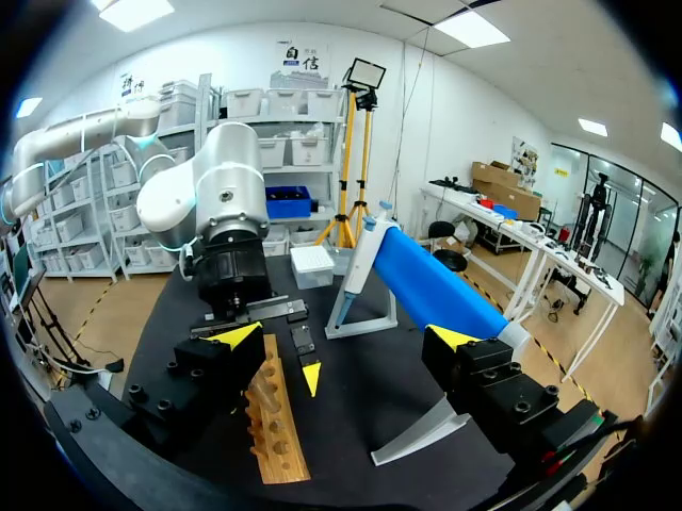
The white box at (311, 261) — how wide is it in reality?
About 11.0 cm.
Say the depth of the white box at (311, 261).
About 62.0 cm.
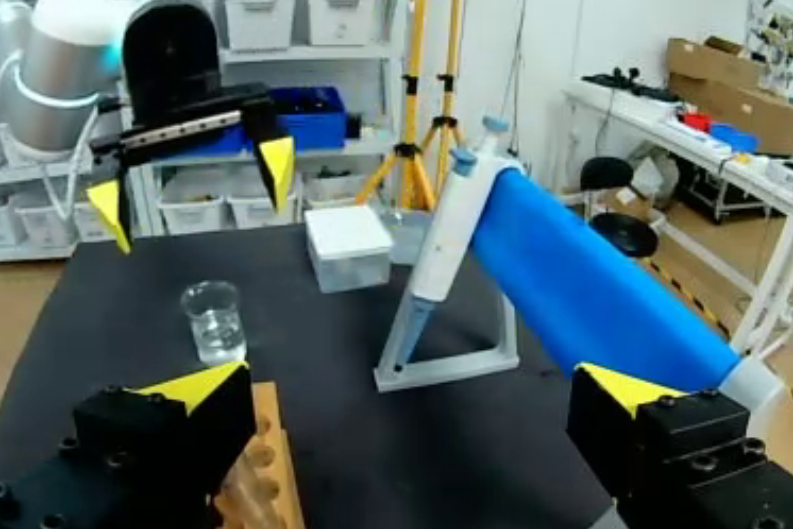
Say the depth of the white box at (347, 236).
About 62.0 cm.
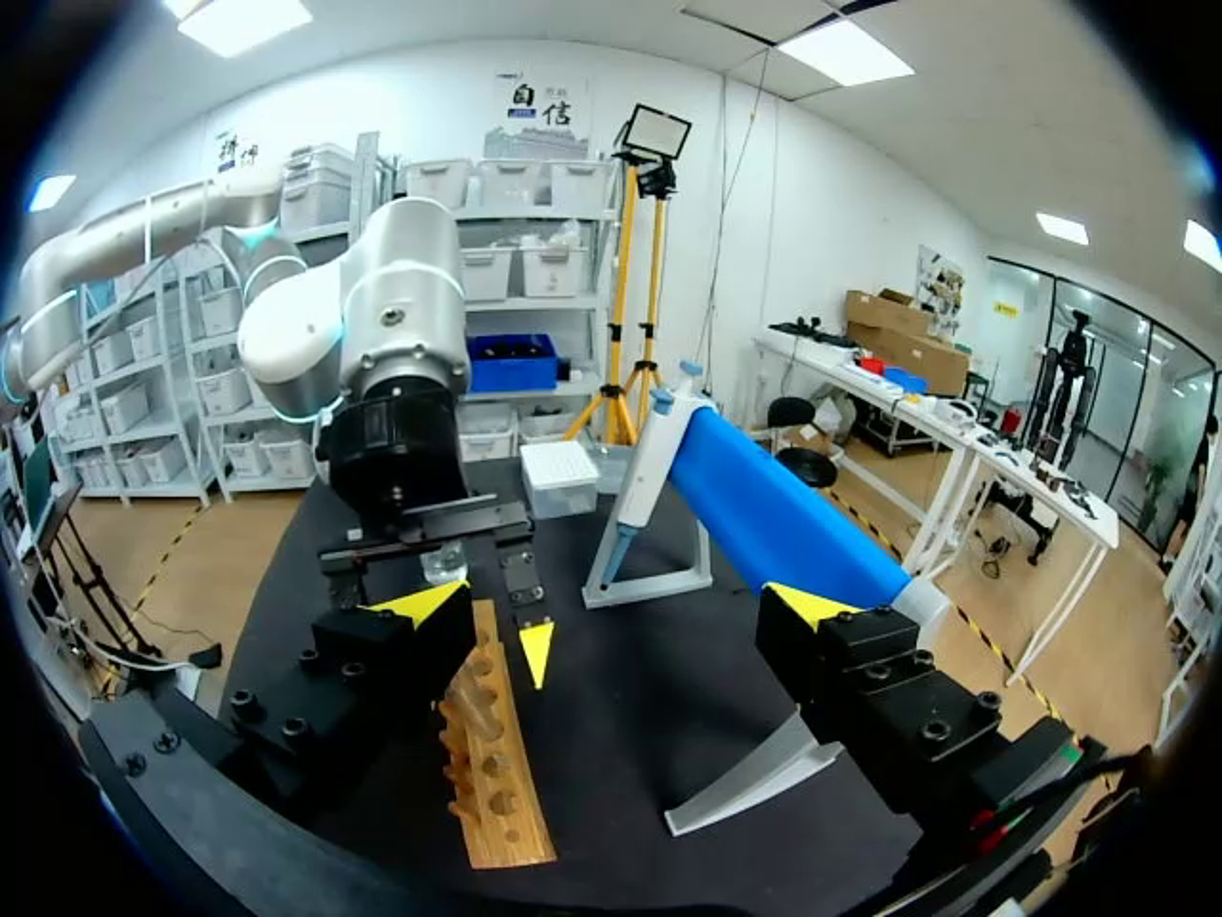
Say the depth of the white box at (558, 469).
About 62.0 cm.
